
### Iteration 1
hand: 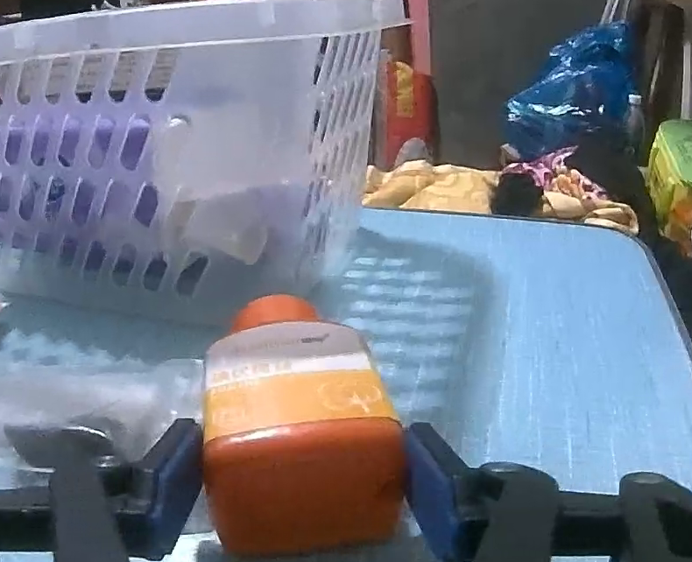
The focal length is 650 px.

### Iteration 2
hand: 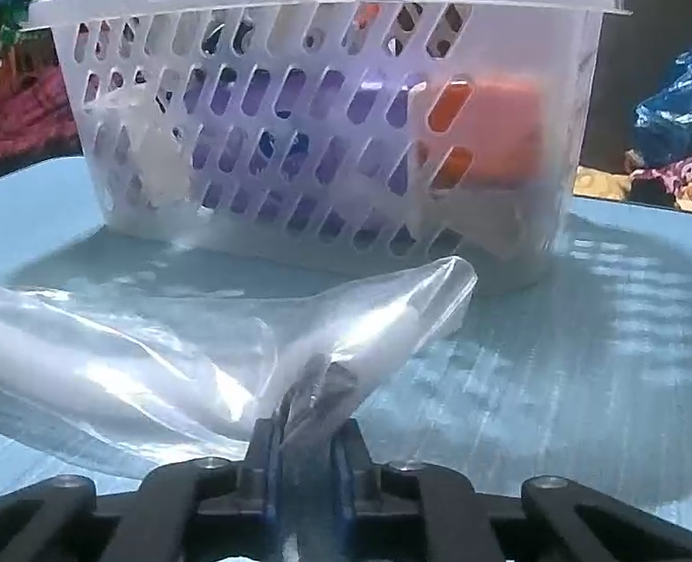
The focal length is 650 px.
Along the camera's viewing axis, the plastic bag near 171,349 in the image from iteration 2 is 7.1 inches out.
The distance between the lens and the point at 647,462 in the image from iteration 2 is 6.5 inches.
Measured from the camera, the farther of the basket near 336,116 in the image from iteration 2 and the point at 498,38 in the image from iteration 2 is the basket near 336,116 in the image from iteration 2.
